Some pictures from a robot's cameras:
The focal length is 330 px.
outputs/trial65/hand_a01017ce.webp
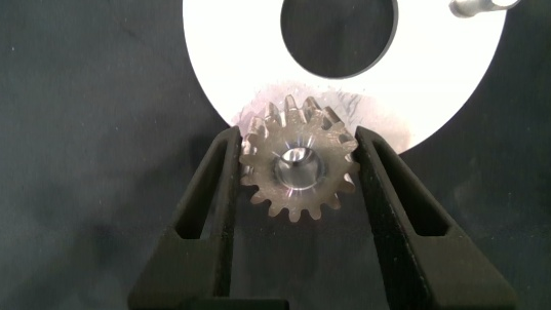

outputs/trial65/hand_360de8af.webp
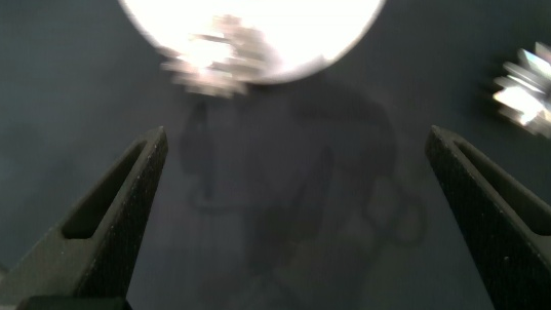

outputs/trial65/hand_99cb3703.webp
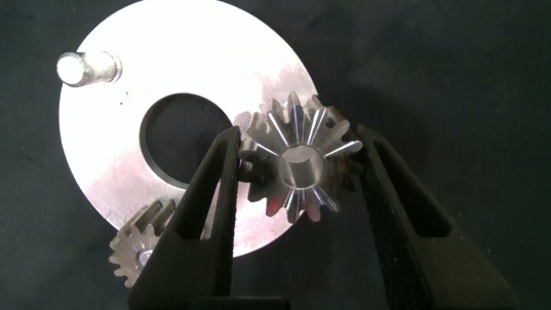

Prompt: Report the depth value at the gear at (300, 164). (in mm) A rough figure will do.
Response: 104 mm

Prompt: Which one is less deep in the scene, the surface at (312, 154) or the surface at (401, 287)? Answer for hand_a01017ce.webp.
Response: The surface at (401, 287)

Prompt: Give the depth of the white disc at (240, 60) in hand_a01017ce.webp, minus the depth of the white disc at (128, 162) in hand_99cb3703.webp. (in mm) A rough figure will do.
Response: -22 mm

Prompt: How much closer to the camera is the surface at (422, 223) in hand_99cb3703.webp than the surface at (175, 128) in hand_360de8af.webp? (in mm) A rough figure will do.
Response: 118 mm

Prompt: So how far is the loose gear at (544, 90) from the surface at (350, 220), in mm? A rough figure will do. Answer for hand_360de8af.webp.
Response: 126 mm

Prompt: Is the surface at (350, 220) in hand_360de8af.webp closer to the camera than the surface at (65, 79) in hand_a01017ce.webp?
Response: No

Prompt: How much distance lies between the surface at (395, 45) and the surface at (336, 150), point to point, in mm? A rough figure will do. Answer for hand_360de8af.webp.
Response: 68 mm

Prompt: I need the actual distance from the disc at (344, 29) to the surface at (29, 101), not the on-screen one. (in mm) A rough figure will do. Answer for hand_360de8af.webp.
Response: 195 mm

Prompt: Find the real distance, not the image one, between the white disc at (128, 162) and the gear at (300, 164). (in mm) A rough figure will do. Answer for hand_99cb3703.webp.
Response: 107 mm

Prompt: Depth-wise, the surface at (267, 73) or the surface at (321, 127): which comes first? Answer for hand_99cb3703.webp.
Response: The surface at (321, 127)

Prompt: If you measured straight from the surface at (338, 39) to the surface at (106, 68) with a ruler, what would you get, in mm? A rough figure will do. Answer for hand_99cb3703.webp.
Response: 105 mm

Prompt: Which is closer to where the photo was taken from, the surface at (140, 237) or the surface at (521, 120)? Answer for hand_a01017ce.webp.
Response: The surface at (521, 120)

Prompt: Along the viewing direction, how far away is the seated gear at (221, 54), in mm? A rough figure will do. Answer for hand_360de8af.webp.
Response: 156 mm

